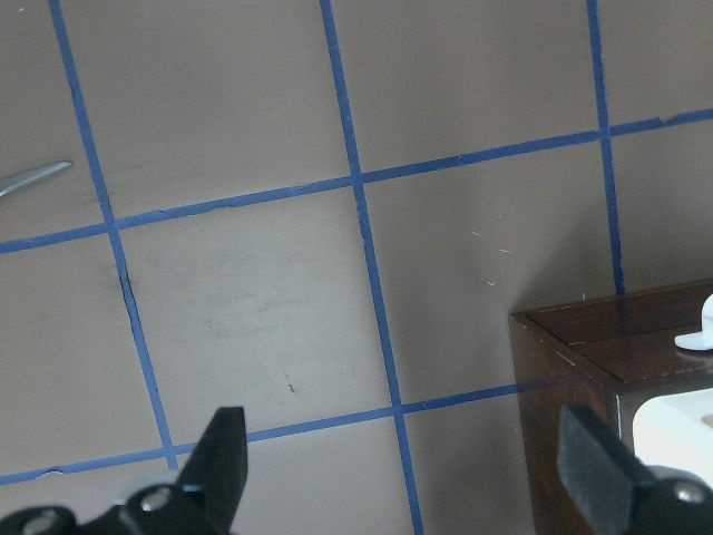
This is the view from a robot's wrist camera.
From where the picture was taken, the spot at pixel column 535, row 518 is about 53.3 cm away.
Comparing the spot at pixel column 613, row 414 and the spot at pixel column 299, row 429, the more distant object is the spot at pixel column 299, row 429.
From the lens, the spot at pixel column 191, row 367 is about 51.4 cm away.
